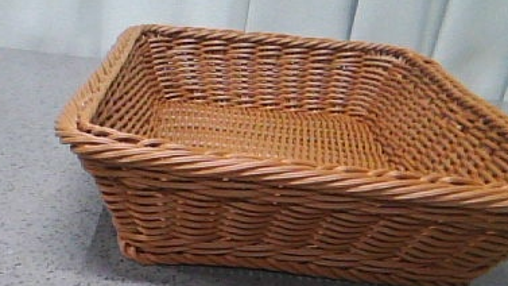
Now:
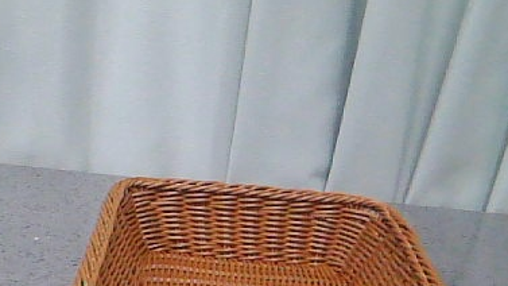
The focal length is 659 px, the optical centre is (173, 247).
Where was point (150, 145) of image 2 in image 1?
hidden
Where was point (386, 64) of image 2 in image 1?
out of view
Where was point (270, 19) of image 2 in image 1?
out of view
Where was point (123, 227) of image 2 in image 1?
[140, 64]
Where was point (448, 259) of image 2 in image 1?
hidden
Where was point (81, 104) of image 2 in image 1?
out of view
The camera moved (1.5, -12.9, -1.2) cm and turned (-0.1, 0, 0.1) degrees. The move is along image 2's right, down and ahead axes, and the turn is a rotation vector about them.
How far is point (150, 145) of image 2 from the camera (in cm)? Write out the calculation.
Same point in image 1: hidden, so can't triangulate
Depth ≈ 75.2 cm
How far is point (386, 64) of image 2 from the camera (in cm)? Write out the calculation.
Same point in image 1: out of view, so can't triangulate
Depth ≈ 68.7 cm
